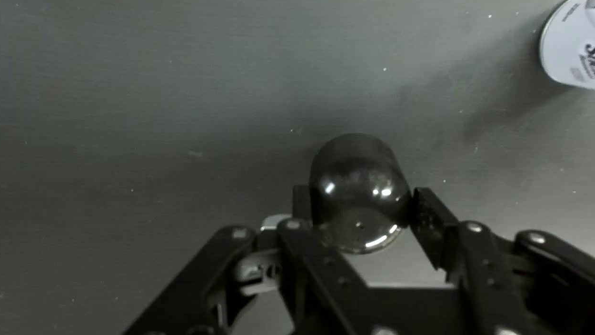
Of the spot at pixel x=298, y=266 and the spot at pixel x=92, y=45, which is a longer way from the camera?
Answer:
The spot at pixel x=92, y=45, by depth.
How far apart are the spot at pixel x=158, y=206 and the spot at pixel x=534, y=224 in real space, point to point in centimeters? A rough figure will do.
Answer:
My estimate is 27 cm.
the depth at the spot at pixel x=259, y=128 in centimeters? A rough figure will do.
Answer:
Roughly 22 cm from the viewpoint.
